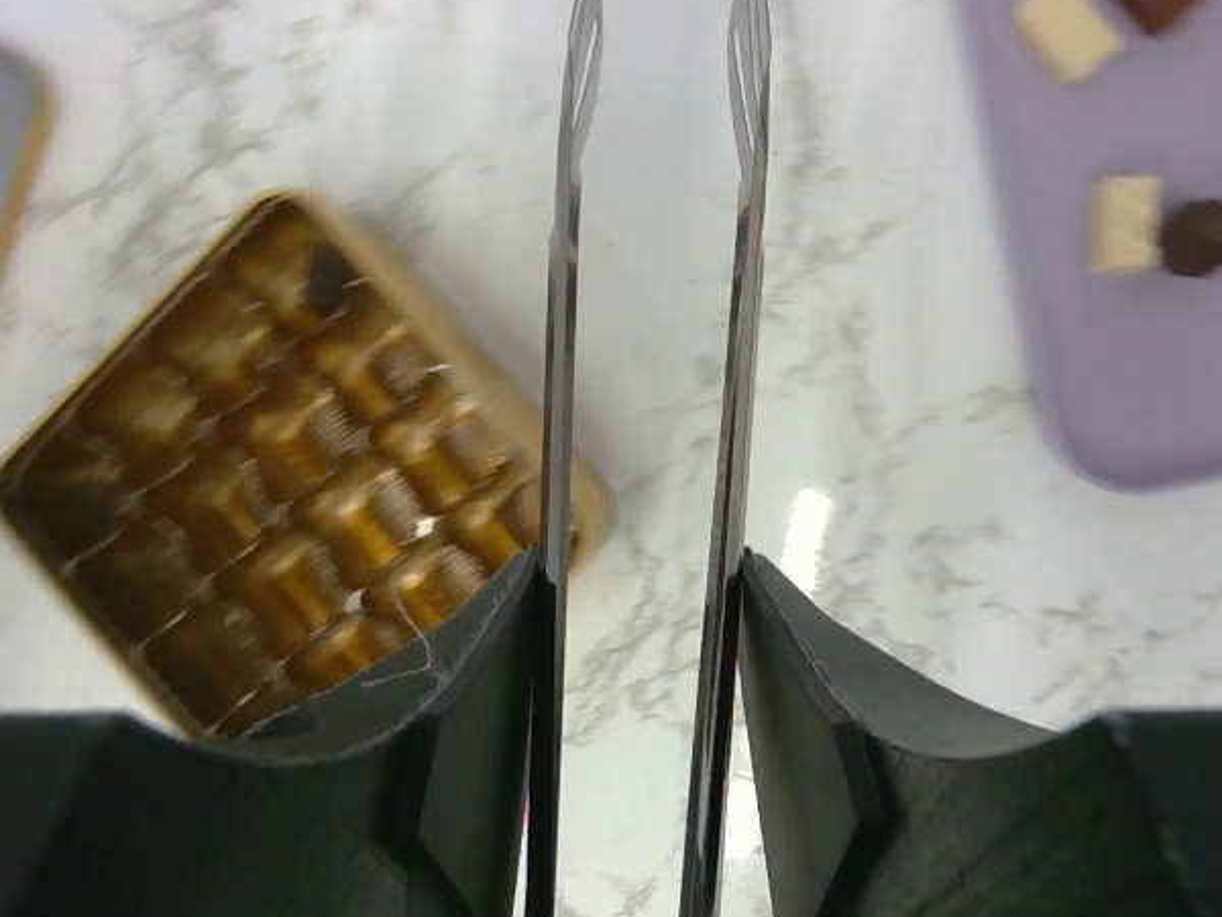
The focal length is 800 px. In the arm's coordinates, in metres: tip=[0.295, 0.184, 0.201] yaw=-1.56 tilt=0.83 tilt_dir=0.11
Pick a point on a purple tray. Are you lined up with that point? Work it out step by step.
Purple tray: pixel (1170, 378)
Spot straight below the gripper: (686, 492)
Gap right in the image: about 0.192 m
Gap up in the image: about 0.047 m
Image right, in the arm's axes = (cos(yaw), sin(yaw)) = (cos(-1.56), sin(-1.56)) = (0.011, -1.000)
Image up, in the arm's axes = (-sin(yaw), cos(yaw)) = (1.000, 0.011)
Move = gap right * image right + gap up * image up = 0.192 * (0.011, -1.000) + 0.047 * (1.000, 0.011) = (0.049, -0.191) m
New position = tip + move = (0.295, 0.184) + (0.049, -0.191) = (0.344, -0.007) m
Length of the move = sqrt(0.049^2 + (-0.191)^2) = 0.197 m
Lined up (within 0.02 m)? 0.197 >= 0.02, so no
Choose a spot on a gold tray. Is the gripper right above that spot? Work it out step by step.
Gold tray: pixel (288, 477)
Spot straight below the gripper: (686, 492)
Gap right in the image: about -0.162 m
Gap up in the image: about 0.008 m
Image right, in the arm's axes = (cos(yaw), sin(yaw)) = (cos(-1.56), sin(-1.56)) = (0.011, -1.000)
Image up, in the arm's axes = (-sin(yaw), cos(yaw)) = (1.000, 0.011)
Move = gap right * image right + gap up * image up = -0.162 * (0.011, -1.000) + 0.008 * (1.000, 0.011) = (0.006, 0.162) m
New position = tip + move = (0.295, 0.184) + (0.006, 0.162) = (0.301, 0.346) m
Length of the move = sqrt(0.006^2 + 0.162^2) = 0.162 m
Lined up (within 0.02 m)? 0.162 >= 0.02, so no
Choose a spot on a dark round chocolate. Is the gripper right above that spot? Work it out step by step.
Dark round chocolate: pixel (1206, 233)
Spot straight below the gripper: (686, 492)
Gap right in the image: about 0.193 m
Gap up in the image: about 0.099 m
Image right, in the arm's axes = (cos(yaw), sin(yaw)) = (cos(-1.56), sin(-1.56)) = (0.011, -1.000)
Image up, in the arm's axes = (-sin(yaw), cos(yaw)) = (1.000, 0.011)
Move = gap right * image right + gap up * image up = 0.193 * (0.011, -1.000) + 0.099 * (1.000, 0.011) = (0.101, -0.192) m
New position = tip + move = (0.295, 0.184) + (0.101, -0.192) = (0.396, -0.008) m
Length of the move = sqrt(0.101^2 + (-0.192)^2) = 0.217 m
Lined up (within 0.02 m)? 0.217 >= 0.02, so no
